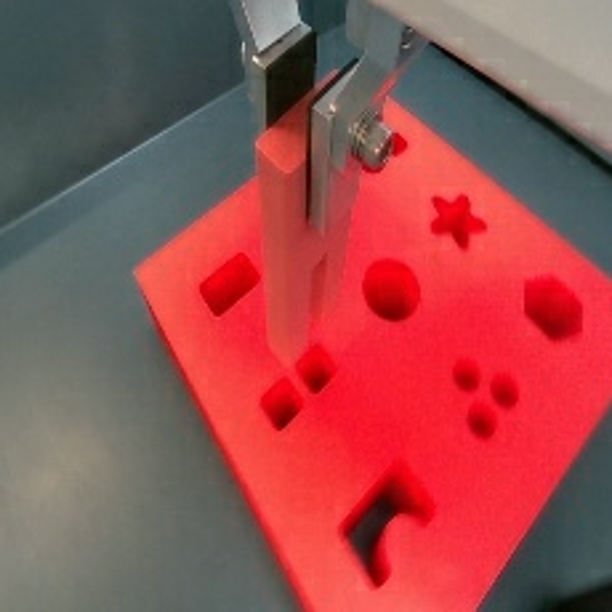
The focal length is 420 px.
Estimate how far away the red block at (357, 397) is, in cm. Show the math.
Physical span ≈ 23.6 cm
Endpoints: (232, 469), (590, 264)
Span in the image = √((590 − 232)² + (469 − 264)²) = 413 px
Distance from the camera = focal length × physical span ÷ span in the image = 420 × 23.6 ÷ 413 = 24.0 cm
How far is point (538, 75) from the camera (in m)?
0.064
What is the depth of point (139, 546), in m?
0.240
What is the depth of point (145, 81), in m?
0.387
